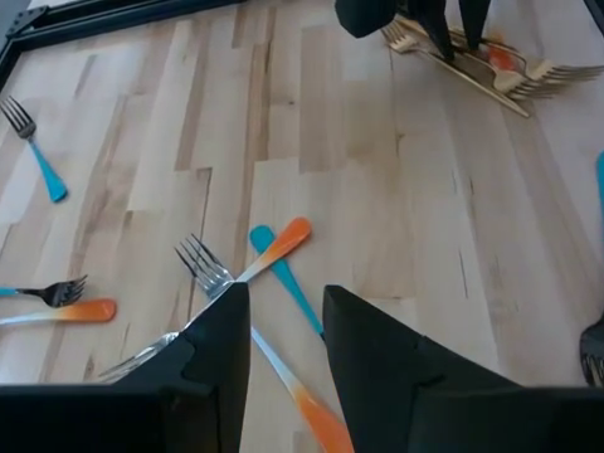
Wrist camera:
Q: If the image were mistakenly rotated 180 degrees, which side of centre would the tines at [203, 263] land on, left or right? Return JSON.
A: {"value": "right"}
Q: Pulling the tines at [203, 263] toward the side edge of the photo it's farthest from: right or left? Return JSON.
A: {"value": "right"}
